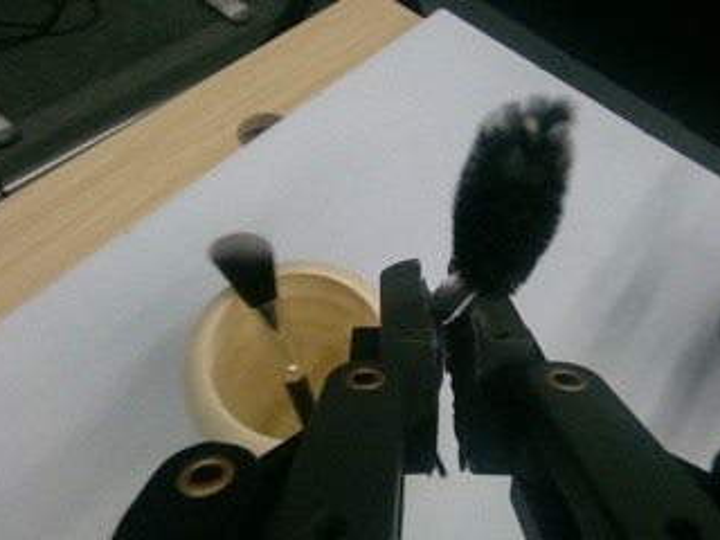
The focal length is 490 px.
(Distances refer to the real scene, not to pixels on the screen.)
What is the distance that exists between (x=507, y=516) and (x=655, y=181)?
12.80 inches

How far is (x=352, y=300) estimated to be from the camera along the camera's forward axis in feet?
0.808

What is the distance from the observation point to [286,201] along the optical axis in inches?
14.75

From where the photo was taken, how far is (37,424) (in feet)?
0.930

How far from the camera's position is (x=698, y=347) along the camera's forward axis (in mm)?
350

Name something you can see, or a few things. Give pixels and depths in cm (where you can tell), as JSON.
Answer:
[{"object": "cream holder", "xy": [253, 361], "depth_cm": 29.6}, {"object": "fluffy black brush", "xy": [507, 201]}]

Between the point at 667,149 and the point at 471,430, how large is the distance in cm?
48.0

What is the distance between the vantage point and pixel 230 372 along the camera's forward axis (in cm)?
26.7

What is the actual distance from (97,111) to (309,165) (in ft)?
3.619

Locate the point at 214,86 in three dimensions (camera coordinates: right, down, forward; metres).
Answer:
(-0.132, -0.168, 0.455)

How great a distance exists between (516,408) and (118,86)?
1477 millimetres

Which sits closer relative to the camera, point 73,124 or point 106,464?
point 106,464

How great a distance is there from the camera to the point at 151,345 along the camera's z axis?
1.020 ft

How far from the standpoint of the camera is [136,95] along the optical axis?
129.5 centimetres

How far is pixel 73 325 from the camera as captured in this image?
1.026 ft

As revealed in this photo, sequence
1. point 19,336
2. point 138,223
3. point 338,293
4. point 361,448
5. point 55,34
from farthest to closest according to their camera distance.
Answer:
1. point 55,34
2. point 138,223
3. point 19,336
4. point 338,293
5. point 361,448

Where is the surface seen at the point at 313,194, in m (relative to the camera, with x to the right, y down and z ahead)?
(-0.035, -0.058, 0.380)

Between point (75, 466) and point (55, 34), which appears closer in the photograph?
point (75, 466)
